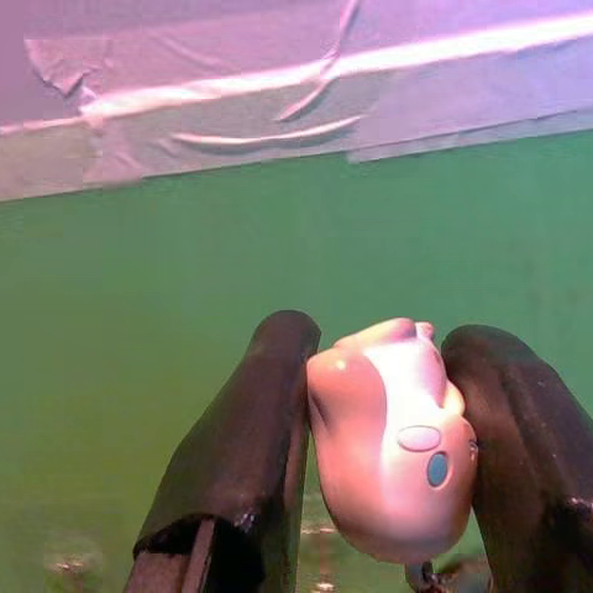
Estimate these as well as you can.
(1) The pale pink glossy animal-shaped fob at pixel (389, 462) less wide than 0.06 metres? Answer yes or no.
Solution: Yes
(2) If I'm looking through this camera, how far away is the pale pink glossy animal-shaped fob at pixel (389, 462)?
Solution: 7.0 centimetres or so.
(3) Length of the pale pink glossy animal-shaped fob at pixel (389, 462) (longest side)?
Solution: 3.6 centimetres or so.
